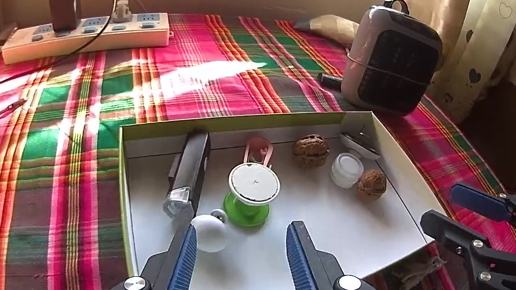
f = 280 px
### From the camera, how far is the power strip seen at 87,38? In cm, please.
It's 31 cm away.

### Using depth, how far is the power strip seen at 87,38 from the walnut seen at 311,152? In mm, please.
316 mm

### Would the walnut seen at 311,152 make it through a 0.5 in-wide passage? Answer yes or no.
no

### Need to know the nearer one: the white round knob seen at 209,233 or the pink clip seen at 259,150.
The nearer one is the white round knob.

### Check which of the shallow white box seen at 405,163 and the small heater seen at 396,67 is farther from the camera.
The small heater.

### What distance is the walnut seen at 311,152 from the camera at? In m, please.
Around 0.23 m.

